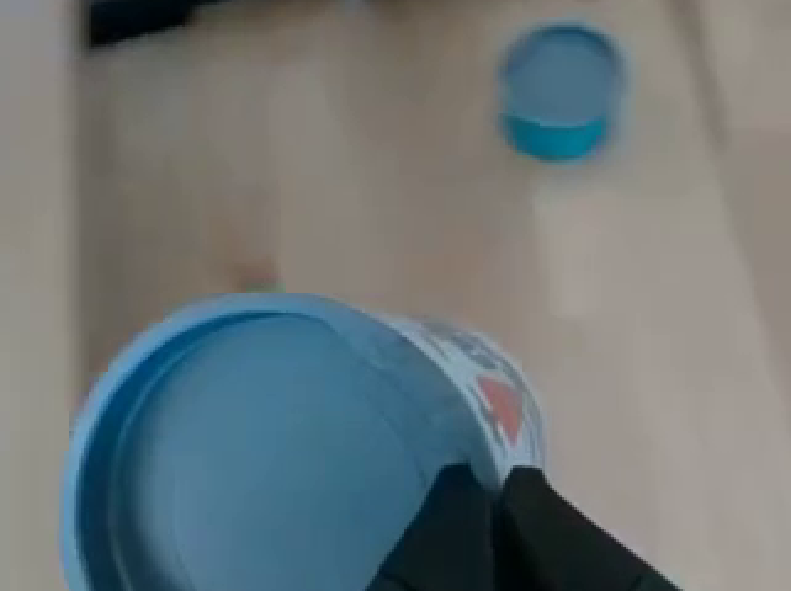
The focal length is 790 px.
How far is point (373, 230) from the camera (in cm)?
43.3
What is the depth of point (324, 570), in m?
0.121
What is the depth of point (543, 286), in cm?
40.9
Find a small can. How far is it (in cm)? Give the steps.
Position in the image: (565, 89)
Endpoints: (561, 25), (561, 161)
Size in pixels = 161 - 25 = 136 px
Real size ≈ 7.0 cm
Depth = focal length × real size / size in pixels = 790 × 7.0 / 136 = 40.7 cm
